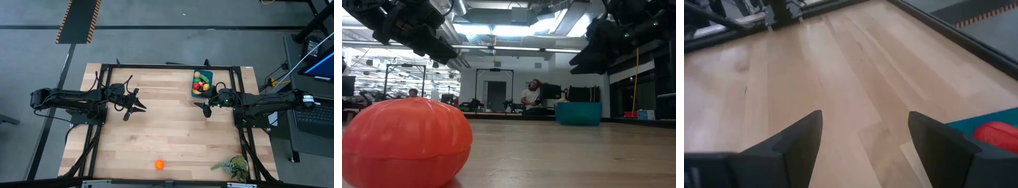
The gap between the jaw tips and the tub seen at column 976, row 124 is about 15.5 cm.
